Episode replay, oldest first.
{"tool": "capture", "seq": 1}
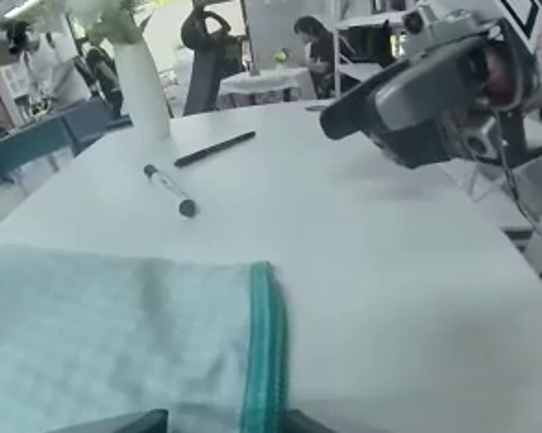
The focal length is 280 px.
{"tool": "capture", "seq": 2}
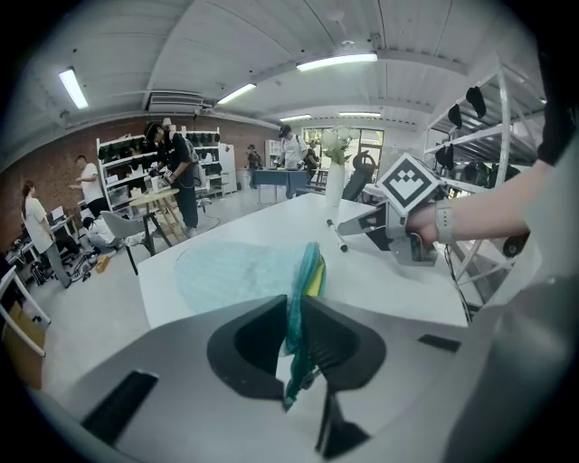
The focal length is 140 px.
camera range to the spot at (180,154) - 48.5 inches
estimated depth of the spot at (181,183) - 55.8 inches
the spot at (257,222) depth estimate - 16.1 inches
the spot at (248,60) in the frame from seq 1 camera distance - 199.0 inches
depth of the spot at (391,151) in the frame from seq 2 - 150.4 inches
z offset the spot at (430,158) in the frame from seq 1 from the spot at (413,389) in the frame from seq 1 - 4.8 inches
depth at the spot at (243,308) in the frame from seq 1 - 6.2 inches
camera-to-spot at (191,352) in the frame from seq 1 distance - 5.3 inches
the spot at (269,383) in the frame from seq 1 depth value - 4.5 inches
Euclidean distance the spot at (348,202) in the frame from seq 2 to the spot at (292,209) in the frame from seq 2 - 12.3 inches
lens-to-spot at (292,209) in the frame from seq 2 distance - 20.5 inches
